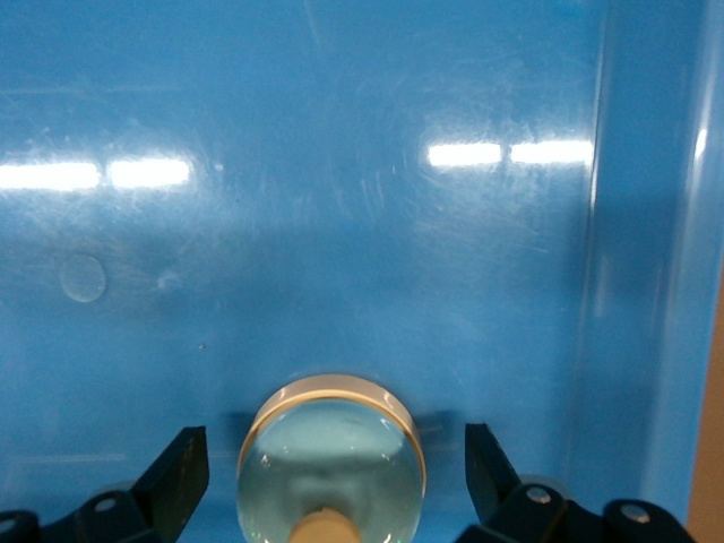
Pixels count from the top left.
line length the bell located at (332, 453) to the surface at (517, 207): 10 cm
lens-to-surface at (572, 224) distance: 15 cm
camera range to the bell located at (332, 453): 13 cm
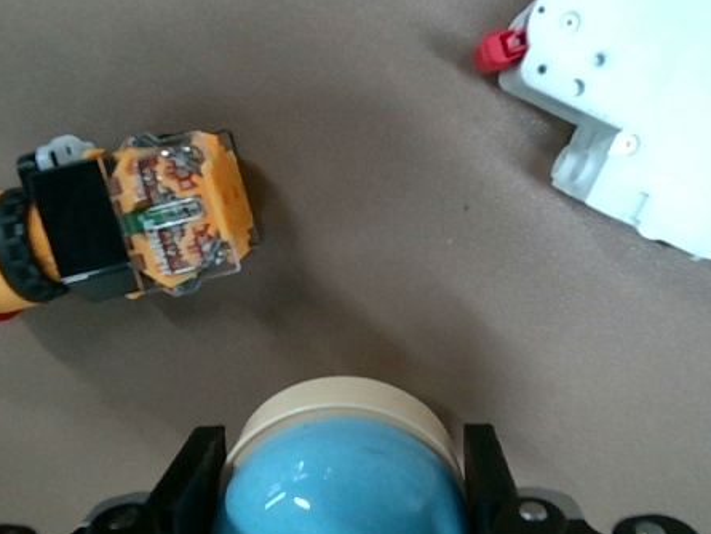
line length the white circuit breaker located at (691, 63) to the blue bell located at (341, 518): 11 cm
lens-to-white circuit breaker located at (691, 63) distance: 11 cm
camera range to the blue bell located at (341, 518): 13 cm
